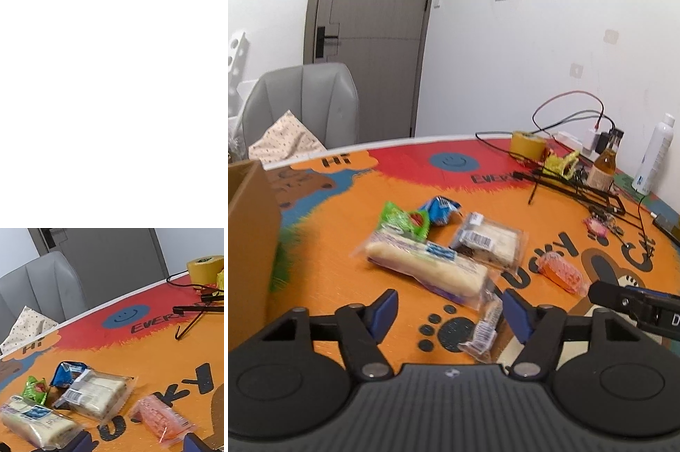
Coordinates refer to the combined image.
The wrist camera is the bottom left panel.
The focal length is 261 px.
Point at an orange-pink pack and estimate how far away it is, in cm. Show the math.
Location: (162, 418)
Edges: (152, 432), (170, 407)
Apparent span = sqrt((170 - 152)**2 + (432 - 407)**2) = 31 px
Real span ~ 2.7 cm
Depth = focal length * real span / apparent span = 261 * 2.7 / 31 = 22.7 cm
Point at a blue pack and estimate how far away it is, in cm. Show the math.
Location: (68, 373)
Edges: (52, 386), (78, 361)
Apparent span = sqrt((78 - 52)**2 + (386 - 361)**2) = 36 px
Real span ~ 4.8 cm
Depth = focal length * real span / apparent span = 261 * 4.8 / 36 = 34.8 cm
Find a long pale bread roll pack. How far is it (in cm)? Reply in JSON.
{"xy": [40, 421], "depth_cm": 25.5}
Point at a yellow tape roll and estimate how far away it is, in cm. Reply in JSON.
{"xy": [205, 269], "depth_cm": 44.7}
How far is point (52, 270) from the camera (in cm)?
101.6
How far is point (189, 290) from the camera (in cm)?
49.7
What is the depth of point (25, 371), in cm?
45.1
